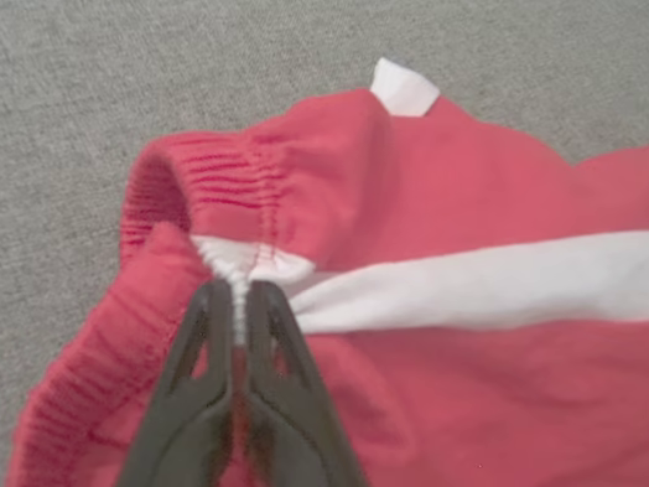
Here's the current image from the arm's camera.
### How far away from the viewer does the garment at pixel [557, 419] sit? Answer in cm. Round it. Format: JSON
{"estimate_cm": 13}

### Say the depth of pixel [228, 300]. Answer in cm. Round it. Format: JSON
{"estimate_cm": 10}

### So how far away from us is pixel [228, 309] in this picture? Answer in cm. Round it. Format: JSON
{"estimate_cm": 9}

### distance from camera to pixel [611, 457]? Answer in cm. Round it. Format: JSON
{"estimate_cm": 14}

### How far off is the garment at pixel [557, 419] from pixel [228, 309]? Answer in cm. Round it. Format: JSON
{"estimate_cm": 8}

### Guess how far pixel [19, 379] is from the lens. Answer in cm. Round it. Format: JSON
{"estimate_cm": 11}

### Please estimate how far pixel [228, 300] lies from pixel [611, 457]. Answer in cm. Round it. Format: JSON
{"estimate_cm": 9}

